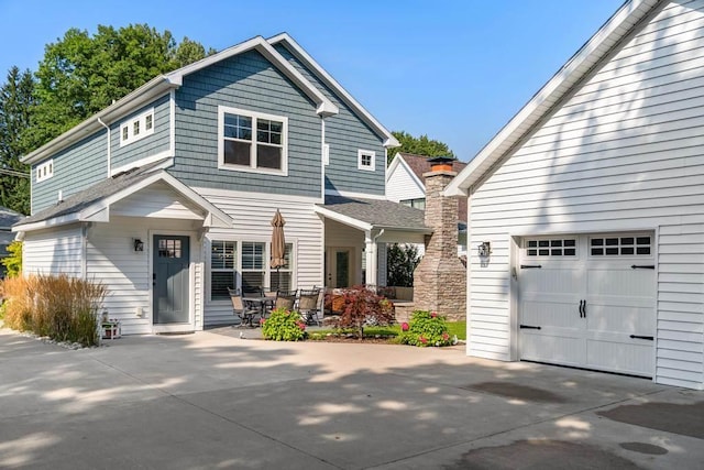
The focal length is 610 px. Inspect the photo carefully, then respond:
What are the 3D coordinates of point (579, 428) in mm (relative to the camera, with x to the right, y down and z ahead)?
(2347, 2000, 6301)

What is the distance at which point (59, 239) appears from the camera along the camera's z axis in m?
14.7

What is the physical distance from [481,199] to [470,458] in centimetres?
649

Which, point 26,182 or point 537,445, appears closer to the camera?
point 537,445

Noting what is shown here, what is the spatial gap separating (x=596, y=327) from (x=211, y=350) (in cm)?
682

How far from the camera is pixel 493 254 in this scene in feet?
35.7

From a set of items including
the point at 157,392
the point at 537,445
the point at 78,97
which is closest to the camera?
the point at 537,445

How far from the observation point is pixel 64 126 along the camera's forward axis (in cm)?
3644

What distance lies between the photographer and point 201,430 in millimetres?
6059

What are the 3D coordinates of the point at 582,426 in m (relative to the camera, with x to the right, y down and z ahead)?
(2.41, 2.01, 6.39)

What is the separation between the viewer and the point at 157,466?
5.01 m

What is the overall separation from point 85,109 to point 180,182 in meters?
26.7

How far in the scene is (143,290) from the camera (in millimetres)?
13883

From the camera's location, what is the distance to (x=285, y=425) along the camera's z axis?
630 cm

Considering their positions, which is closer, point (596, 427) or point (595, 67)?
point (596, 427)

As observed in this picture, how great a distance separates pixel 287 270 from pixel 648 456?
12.4 meters

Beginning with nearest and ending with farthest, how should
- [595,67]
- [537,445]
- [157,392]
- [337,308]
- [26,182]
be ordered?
[537,445]
[157,392]
[595,67]
[337,308]
[26,182]

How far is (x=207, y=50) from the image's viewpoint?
48375 mm

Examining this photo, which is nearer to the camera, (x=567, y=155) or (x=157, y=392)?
(x=157, y=392)

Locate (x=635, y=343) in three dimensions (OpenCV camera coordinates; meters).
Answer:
(4.21, 1.62, 9.05)

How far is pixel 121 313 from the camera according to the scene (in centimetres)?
1359

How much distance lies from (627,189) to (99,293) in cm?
986

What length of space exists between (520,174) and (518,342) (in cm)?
292
